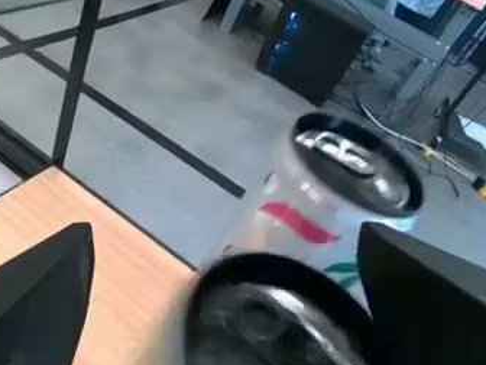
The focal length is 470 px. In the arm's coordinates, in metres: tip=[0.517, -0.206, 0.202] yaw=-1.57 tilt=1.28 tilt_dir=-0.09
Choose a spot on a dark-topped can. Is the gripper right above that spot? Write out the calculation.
Dark-topped can: at (282, 328)
Going straight down, the gripper lands at: (203, 294)
Gap right in the image ≈ 0.019 m
Gap up in the image ≈ -0.008 m
Image right, in the arm's axes = (cos(yaw), sin(yaw)) = (cos(-1.57), sin(-1.57)) = (0.001, -1.000)
Image up, in the arm's axes = (-sin(yaw), cos(yaw)) = (1.000, 0.001)
Move = gap right × image right + gap up × image up = 0.019 × (0.001, -1.000) + (-0.008) × (1.000, 0.001) = (-0.008, -0.019) m
Target = tip + move = (0.517, -0.206) + (-0.008, -0.019) = (0.509, -0.225) m
Distance to move = √((-0.008)² + (-0.019)²) = 0.021 m
Lined up (within 0.02 m)? 0.021 ≥ 0.02, so no
